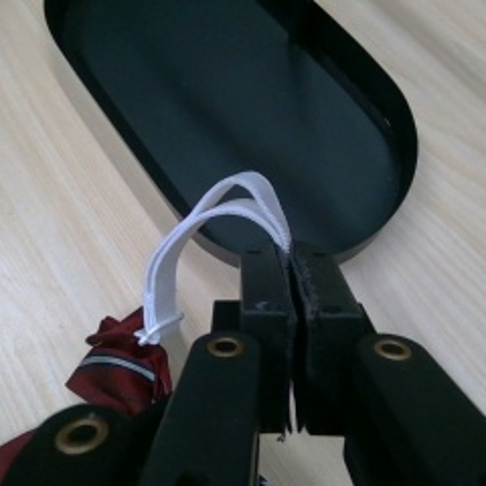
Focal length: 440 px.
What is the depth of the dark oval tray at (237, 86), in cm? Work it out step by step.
True span: about 24.2 cm
Edge pixels: (72, 65), (415, 152)
Apparent span = sqrt((415 - 72)^2 + (152 - 65)^2) = 354 px
Distance from the camera = focal length * true span / apparent span = 440 * 24.2 / 354 = 30.1 cm
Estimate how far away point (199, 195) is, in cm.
27.7
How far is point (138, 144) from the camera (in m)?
0.291
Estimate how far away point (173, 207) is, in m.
0.269
